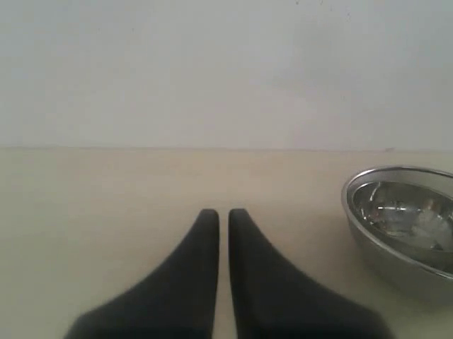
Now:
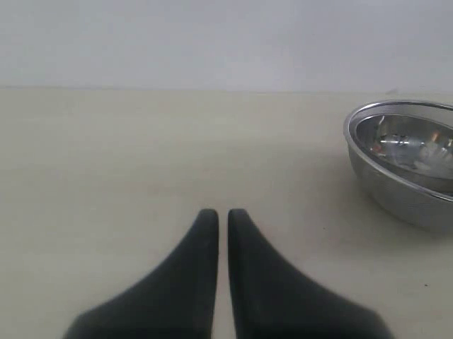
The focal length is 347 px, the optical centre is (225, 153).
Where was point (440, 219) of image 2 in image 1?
[437, 294]
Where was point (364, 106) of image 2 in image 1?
[361, 173]
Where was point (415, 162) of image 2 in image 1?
[413, 227]
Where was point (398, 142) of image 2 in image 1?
[395, 208]
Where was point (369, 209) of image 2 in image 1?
[369, 278]
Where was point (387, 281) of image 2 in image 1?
out of view
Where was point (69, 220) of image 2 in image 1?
[74, 288]
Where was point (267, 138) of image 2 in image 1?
[268, 199]
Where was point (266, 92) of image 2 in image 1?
[267, 150]
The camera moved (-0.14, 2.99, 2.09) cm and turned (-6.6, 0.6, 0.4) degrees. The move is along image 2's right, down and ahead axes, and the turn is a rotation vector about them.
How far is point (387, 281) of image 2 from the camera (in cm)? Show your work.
Same point in image 1: out of view, so can't triangulate
Depth by eye ≈ 29.9 cm
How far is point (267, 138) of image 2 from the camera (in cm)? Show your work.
Same point in image 1: (268, 199)
Lens distortion: small
With the camera's turn undone = (268, 199) rotated by (6.6, -0.6, -0.4) degrees = (264, 158)
Disparity in y = 158 − 138 = 20 px
Pixels from centre = 158 − 153 = 5 px
Depth = (focal length × move down − pixels from centre × move ahead) ÷ disparity = (347 × 2.99 − 5 × 2.09) ÷ 20 = (1037.53 − 10.45) ÷ 20 = 1027.08 ÷ 20 = 51.4 cm
